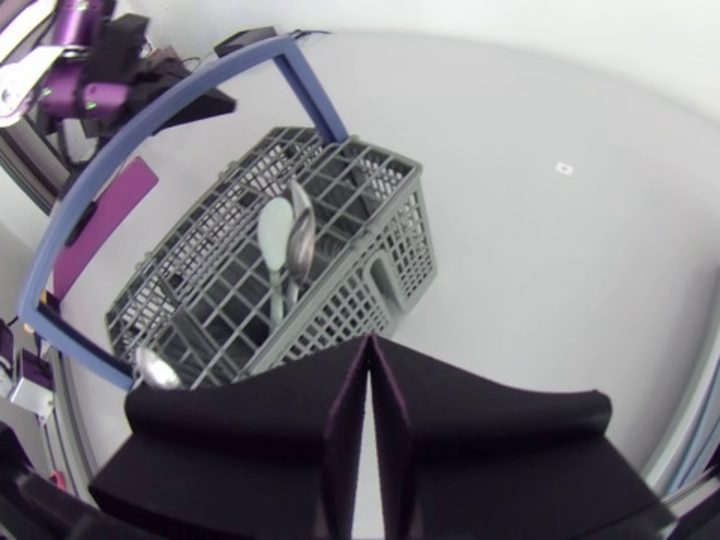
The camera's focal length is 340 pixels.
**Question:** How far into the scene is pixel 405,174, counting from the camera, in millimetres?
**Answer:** Around 192mm.

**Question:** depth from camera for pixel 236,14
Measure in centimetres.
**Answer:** Around 91.9cm.

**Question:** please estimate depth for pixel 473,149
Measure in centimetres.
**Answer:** Around 35.1cm.

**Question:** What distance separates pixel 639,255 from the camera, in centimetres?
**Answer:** Around 22.8cm.

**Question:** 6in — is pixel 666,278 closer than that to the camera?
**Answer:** No.

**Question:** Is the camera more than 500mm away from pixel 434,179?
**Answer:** No.

